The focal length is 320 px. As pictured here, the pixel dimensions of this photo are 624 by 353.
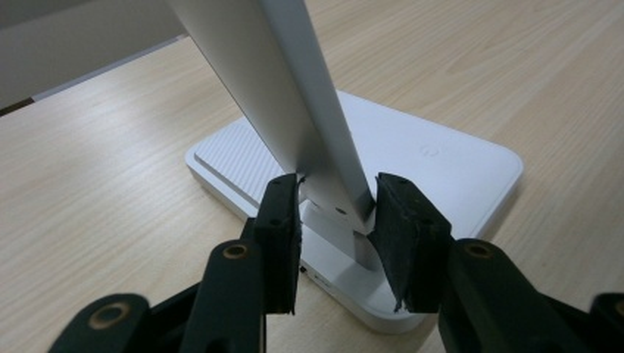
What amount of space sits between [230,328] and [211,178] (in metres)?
0.150

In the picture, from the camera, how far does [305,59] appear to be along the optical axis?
6.2 cm

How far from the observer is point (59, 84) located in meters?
1.291

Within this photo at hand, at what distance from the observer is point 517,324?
0.049 meters

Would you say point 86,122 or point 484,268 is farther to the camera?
point 86,122

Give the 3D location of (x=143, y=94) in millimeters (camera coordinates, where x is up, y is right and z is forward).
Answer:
(86, -175, 331)

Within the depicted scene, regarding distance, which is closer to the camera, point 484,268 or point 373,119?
point 484,268

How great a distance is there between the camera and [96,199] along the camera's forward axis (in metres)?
0.221

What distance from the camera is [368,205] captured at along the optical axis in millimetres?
97

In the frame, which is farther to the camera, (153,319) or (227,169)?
(227,169)

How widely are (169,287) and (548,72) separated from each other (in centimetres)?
29.4

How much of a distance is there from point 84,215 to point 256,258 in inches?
7.92

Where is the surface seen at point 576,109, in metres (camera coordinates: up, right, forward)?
(0.044, 0.171, 0.204)

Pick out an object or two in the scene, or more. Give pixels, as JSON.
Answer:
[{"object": "white stem", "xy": [309, 125]}]

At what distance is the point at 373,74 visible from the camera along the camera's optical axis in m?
0.280

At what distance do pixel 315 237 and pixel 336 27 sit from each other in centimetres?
30.5

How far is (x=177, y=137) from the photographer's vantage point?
260 millimetres

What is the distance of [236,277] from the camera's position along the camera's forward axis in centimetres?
6.1
